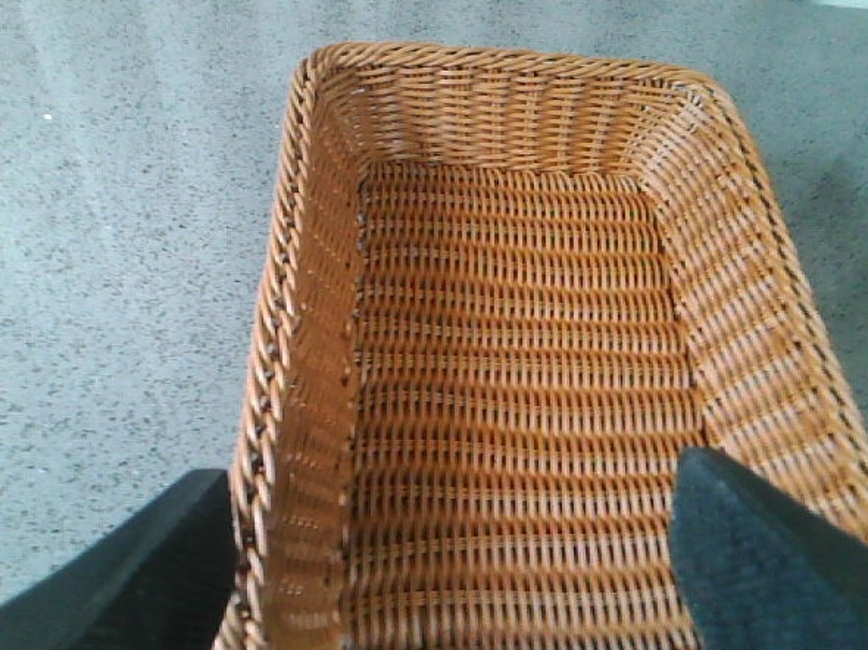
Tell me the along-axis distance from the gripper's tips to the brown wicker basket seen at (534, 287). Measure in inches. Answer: 10.4 inches
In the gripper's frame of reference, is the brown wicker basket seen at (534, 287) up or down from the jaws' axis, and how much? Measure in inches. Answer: 1.7 inches down
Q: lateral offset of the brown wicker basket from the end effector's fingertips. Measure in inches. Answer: 1.5 inches to the right
